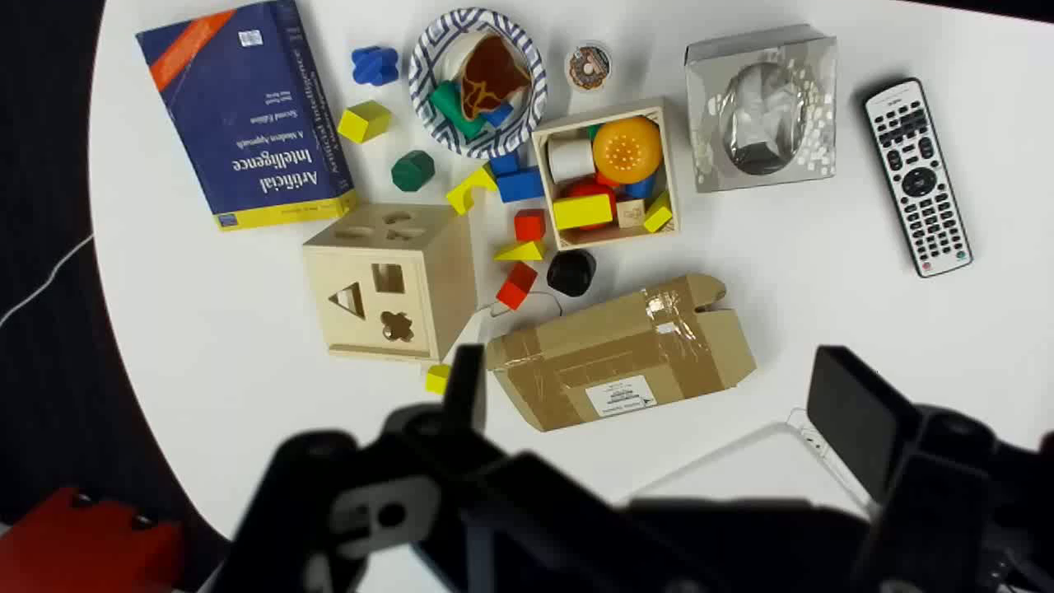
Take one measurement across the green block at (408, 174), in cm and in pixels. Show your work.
Physical size ≈ 5.4 cm
Edge pixels: (397, 186), (428, 155)
Apparent size = √((428 - 397)² + (186 - 155)²) = 44 px
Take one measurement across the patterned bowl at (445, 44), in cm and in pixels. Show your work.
Physical size ≈ 15.1 cm
Edge pixels: (409, 83), (546, 83)
Apparent size = 546 - 409 = 137 px
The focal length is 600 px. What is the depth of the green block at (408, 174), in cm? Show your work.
Depth = focal length × physical size / apparent size = 600 × 5.4 / 44 = 73.6 cm
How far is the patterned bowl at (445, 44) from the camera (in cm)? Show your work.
Depth = focal length × physical size / apparent size = 600 × 15.1 / 137 = 66.1 cm
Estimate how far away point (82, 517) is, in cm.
248.6
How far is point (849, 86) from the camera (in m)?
0.60
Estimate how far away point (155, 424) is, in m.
1.07
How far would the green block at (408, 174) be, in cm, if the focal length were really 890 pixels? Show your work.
Depth = focal length × physical size / apparent size = 890 × 5.4 / 44 = 109.2 cm
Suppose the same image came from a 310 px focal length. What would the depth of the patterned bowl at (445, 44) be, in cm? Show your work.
Depth = focal length × physical size / apparent size = 310 × 15.1 / 137 = 34.2 cm
